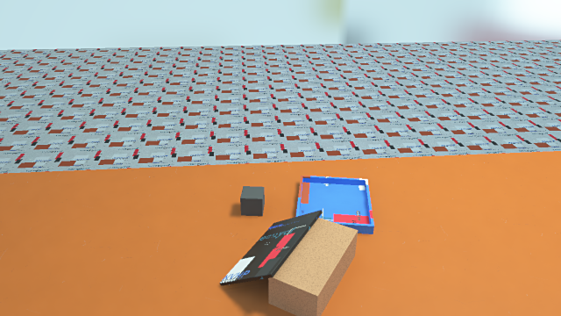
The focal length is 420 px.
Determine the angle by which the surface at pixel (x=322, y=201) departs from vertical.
90 degrees.
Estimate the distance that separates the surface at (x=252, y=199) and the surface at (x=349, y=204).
163 mm.
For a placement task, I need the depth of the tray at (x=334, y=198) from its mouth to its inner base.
12 mm.
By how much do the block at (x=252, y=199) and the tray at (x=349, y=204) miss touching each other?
54 mm.
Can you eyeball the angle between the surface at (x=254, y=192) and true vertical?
90 degrees.
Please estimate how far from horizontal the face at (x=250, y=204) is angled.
90 degrees.
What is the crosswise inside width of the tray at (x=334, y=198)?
111 mm.
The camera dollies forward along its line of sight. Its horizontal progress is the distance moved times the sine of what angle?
61 degrees.
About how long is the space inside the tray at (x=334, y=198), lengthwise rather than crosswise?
126 mm.
